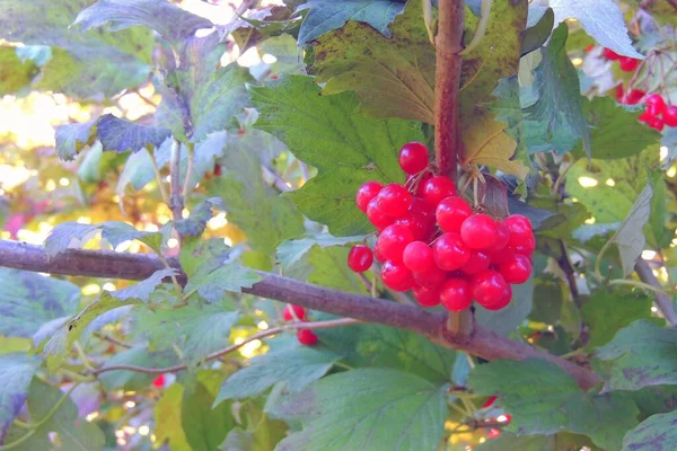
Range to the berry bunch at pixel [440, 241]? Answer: ~24.9 cm
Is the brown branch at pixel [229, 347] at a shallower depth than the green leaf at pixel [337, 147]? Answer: nope
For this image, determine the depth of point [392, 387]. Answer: ~31.9 cm
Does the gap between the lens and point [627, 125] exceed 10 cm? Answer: yep
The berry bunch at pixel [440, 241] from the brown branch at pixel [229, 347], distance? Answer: ~13.3 cm
